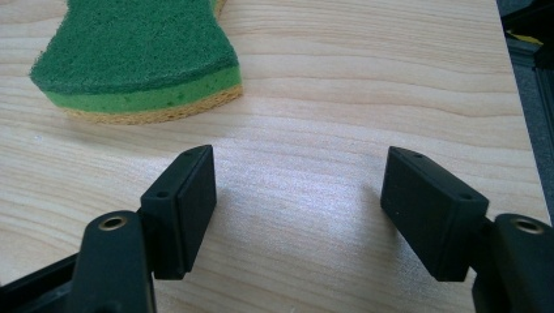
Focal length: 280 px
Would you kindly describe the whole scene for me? A green and yellowish sponge lies on a pale wood-grain surface near the upper left. Two black gripper fingers reach in from the lower left and lower right, with an empty space between them. A dark area is visible beyond the surface's edge on the right.
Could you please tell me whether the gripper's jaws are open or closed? The gripper's jaws are open.
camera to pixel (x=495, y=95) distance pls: Seen from the camera, pixel (x=495, y=95) lies at a depth of 13.3 cm.
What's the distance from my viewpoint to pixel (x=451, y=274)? Pixel (x=451, y=274) sits 7.0 cm from the camera.
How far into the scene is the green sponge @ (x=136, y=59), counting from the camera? From the look of it, the green sponge @ (x=136, y=59) is 10.5 cm from the camera.
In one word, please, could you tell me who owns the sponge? Unknown
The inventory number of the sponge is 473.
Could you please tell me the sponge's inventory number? It is 473.
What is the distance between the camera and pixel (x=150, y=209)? The camera sees pixel (x=150, y=209) at a depth of 6.5 cm.
